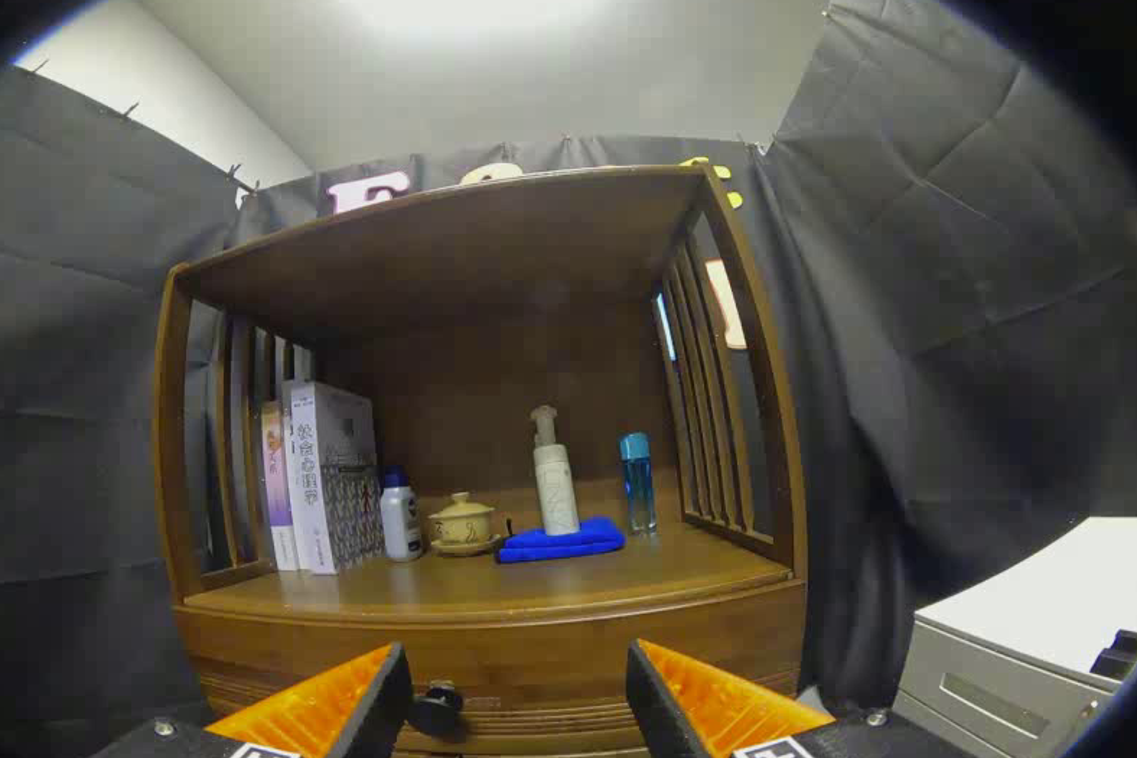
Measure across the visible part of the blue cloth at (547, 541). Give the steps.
Actual span ≈ 13.1 cm
Opposite edges: (501, 548), (619, 532)
Span in the image = √((619 − 501)² + (548 − 532)²) = 119 px
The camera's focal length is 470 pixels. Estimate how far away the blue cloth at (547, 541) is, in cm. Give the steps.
Depth = focal length × actual span / span in the image = 470 × 13.1 / 119 = 51.7 cm
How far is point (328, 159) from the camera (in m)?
2.275
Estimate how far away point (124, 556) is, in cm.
71.6
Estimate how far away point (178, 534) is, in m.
0.363
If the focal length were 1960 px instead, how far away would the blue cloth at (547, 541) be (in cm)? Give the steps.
Depth = focal length × actual span / span in the image = 1960 × 13.1 / 119 = 215.8 cm
